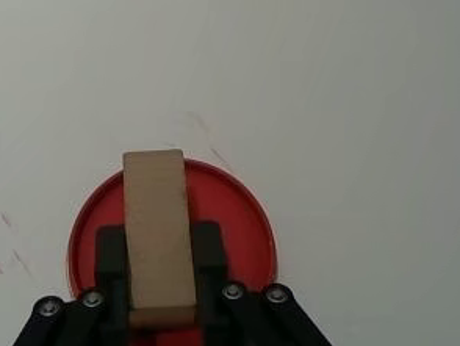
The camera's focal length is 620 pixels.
### Width across the stamp located at (157, 215), please. In mm, please. Answer in JSON.
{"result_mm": 17}

### What size is the stamp located at (157, 215) along its longest edge (mm)? Answer in JSON.
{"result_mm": 49}

### What distance separates the stamp located at (157, 215) from the camera (mm)? Answer in JSON.
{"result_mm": 173}

